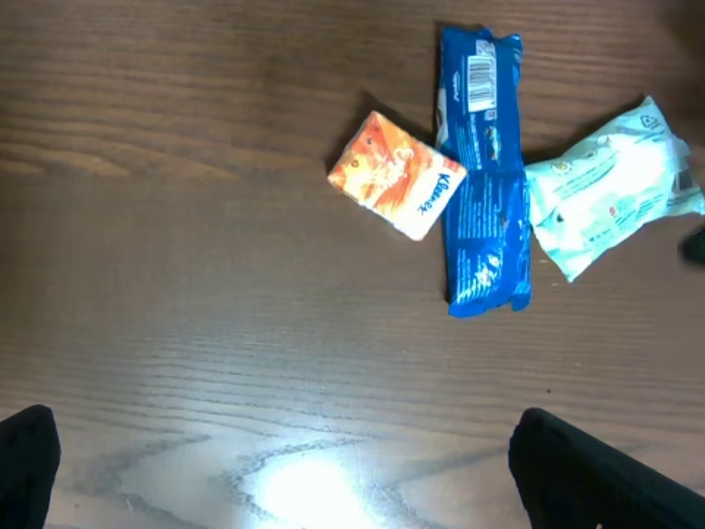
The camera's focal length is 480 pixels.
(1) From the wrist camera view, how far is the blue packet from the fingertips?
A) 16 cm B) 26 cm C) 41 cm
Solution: B
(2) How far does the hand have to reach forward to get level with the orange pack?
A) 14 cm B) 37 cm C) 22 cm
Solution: C
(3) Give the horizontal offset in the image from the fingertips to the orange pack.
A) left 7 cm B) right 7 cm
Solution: B
